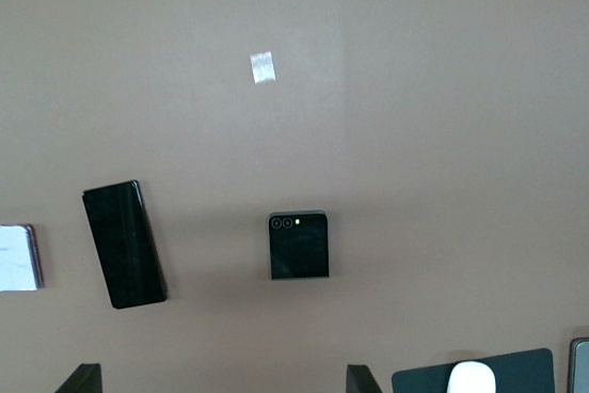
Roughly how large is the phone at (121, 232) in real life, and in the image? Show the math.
True size: about 15.7 cm
Opposite edges: (109, 185), (140, 304)
Size in the image = sqrt((140 - 109)^2 + (304 - 185)^2) = 123 px
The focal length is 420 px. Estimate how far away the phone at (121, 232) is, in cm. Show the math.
Depth = focal length * true size / size in the image = 420 * 15.7 / 123 = 53.6 cm
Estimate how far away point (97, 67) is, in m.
0.479
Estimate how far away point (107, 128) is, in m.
0.494
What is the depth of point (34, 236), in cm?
52.7
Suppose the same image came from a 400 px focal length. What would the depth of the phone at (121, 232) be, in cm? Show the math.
Depth = focal length * true size / size in the image = 400 * 15.7 / 123 = 51.1 cm
